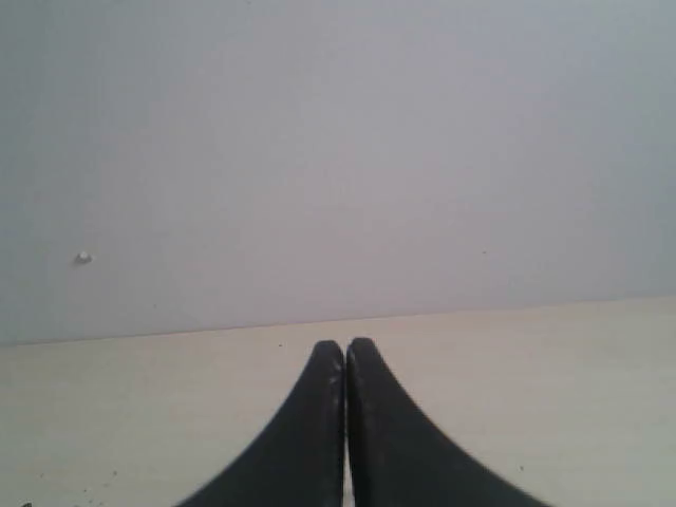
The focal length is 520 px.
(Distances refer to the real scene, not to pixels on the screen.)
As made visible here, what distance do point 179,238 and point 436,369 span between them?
0.382 meters

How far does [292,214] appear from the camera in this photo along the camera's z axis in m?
0.683

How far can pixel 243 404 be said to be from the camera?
55.4cm

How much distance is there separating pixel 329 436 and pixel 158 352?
0.666 meters

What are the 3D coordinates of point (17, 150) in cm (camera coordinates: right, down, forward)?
(-42.4, -11.0, 69.9)

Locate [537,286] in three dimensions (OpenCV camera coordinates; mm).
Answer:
(262, 70, 683)

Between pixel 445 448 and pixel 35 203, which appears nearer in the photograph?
pixel 445 448

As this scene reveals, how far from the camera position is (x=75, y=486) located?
46.3 centimetres

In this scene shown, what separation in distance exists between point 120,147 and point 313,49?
0.282 m

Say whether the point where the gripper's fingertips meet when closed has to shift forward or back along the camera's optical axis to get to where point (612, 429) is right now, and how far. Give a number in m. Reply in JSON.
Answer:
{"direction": "forward", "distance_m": 0.333}

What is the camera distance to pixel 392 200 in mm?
663

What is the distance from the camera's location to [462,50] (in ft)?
1.969

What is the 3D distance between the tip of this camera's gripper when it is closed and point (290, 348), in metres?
0.553

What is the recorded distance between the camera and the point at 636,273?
664 millimetres

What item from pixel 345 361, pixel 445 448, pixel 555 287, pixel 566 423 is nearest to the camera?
pixel 445 448

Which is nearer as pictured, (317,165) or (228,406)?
(228,406)

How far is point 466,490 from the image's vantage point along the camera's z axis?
0.208 feet

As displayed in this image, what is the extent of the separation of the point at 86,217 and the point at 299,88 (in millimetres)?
347

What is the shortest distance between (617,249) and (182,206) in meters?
0.562

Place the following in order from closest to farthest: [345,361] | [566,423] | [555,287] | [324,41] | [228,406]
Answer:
[345,361]
[566,423]
[228,406]
[324,41]
[555,287]

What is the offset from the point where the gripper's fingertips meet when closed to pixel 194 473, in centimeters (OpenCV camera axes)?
(-12.5, 17.7, 34.0)

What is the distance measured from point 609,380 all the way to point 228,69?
21.30 inches

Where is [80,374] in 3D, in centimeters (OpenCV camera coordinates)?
(-31.9, 17.7, 65.7)

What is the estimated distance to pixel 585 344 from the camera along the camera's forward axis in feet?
1.931

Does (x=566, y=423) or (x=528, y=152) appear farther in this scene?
(x=528, y=152)

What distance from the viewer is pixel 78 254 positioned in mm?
737

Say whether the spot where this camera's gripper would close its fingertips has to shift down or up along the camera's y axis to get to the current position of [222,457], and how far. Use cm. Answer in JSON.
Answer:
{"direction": "down", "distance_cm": 17.0}
